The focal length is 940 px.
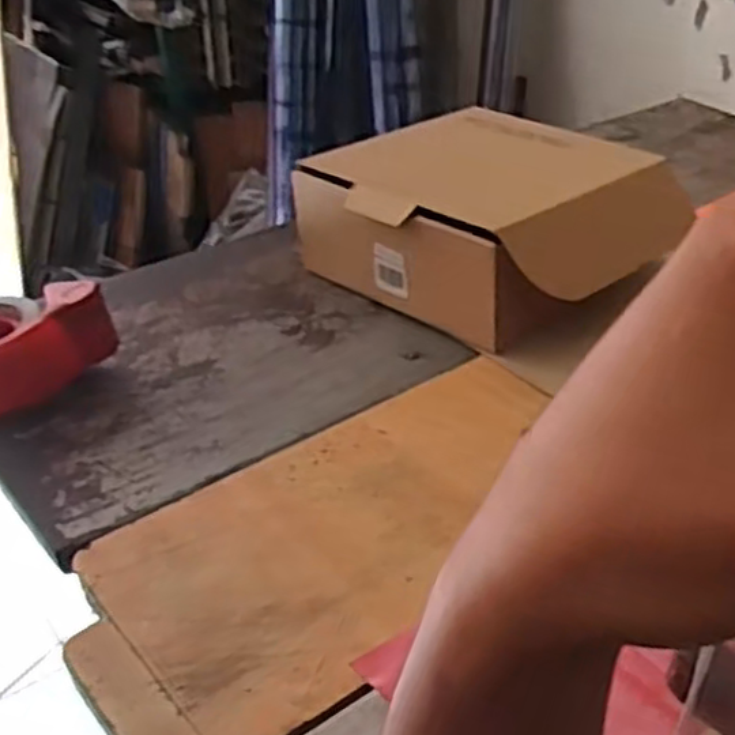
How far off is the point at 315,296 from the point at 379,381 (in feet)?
0.567

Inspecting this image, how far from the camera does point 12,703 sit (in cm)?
167.4

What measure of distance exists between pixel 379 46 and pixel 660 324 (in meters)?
2.109

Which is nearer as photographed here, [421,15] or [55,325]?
[55,325]

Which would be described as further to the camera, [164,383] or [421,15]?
[421,15]

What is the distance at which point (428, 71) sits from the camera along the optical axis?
2.384 metres

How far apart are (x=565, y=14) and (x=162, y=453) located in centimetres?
186.6

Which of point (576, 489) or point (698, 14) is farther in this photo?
point (698, 14)

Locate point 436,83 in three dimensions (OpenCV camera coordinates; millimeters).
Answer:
(178, -695, 2417)

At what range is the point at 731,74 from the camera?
195.2cm

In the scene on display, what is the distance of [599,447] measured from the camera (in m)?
0.181

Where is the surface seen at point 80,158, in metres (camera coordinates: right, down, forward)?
(-0.746, -0.539, 2.651)

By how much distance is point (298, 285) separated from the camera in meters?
0.961

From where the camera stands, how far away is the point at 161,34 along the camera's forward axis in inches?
97.13

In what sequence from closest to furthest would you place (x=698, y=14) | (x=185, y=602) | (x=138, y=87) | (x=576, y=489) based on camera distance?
(x=576, y=489)
(x=185, y=602)
(x=698, y=14)
(x=138, y=87)

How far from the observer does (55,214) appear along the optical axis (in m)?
2.628

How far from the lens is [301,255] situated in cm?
97.5

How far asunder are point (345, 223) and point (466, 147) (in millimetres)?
148

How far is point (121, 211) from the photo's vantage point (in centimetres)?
270.8

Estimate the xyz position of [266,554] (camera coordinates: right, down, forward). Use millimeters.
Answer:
(-69, 129, 642)

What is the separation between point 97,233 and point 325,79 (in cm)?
82.2

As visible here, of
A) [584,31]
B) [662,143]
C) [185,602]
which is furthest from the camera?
[584,31]

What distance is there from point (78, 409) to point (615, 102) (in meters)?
1.759
